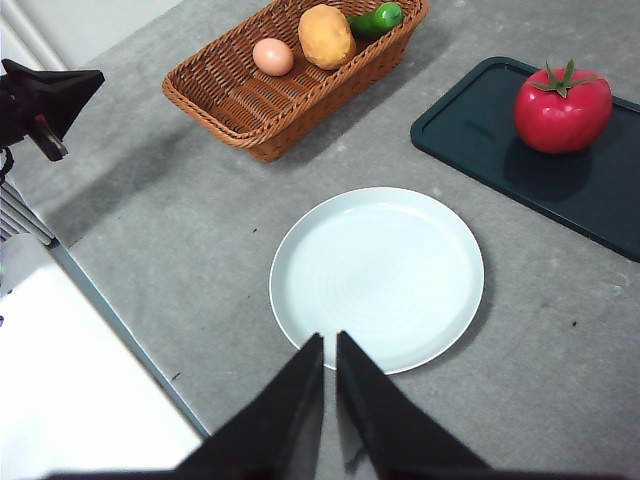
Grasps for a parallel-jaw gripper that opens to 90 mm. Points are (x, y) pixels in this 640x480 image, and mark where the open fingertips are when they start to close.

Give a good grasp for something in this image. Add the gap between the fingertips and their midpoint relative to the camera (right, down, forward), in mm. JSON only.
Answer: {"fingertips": [[508, 108], [615, 121]], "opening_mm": 90, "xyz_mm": [214, -115, 417]}

